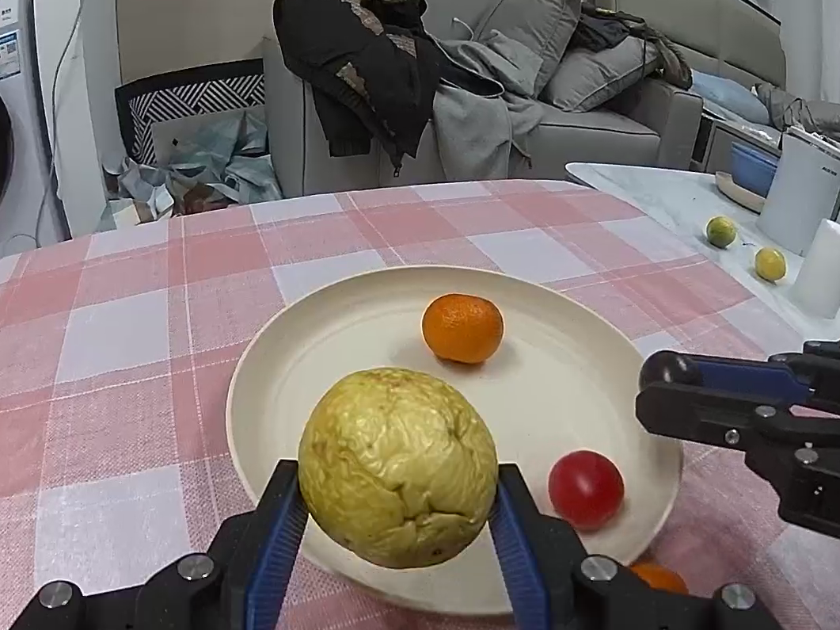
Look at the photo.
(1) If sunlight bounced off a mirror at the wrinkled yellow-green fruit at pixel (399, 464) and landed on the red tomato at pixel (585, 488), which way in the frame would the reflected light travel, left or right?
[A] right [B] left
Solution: A
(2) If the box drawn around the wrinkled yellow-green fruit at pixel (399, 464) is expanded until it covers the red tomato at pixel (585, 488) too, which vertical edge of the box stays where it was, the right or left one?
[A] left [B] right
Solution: A
